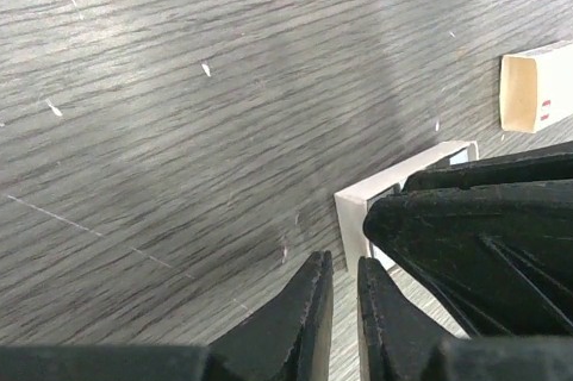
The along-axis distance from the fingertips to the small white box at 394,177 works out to 32 mm.
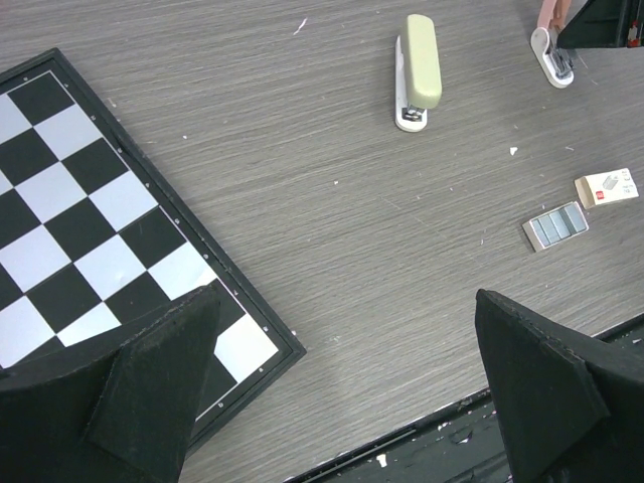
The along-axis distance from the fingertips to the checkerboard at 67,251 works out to 112 mm.
